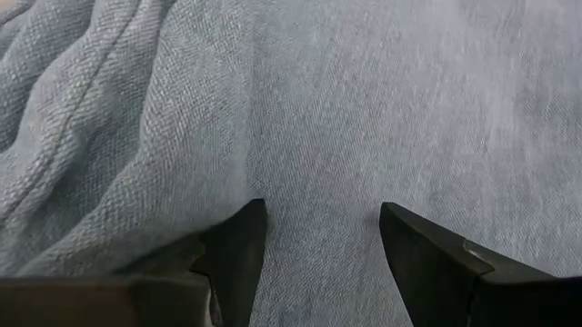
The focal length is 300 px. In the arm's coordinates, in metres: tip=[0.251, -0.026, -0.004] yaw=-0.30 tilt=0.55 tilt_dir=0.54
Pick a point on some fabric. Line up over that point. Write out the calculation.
Fabric: at (330, 107)
Where the gripper would land: (319, 216)
Gap right in the image ≈ 0.004 m
Gap up in the image ≈ 0.041 m
Image right, in the arm's axes = (cos(yaw), sin(yaw)) = (cos(-0.30), sin(-0.30)) = (0.955, -0.296)
Image up, in the arm's axes = (-sin(yaw), cos(yaw)) = (0.296, 0.955)
Move = gap right · image right + gap up · image up = 0.004 · (0.955, -0.296) + 0.041 · (0.296, 0.955) = (0.016, 0.038) m
Target = tip + move = (0.251, -0.026) + (0.016, 0.038) = (0.267, 0.012) m
Distance to move = √(0.016² + 0.038²) = 0.041 m
Lined up to begin with (within 0.02 m)? 0.041 ≥ 0.02, so no
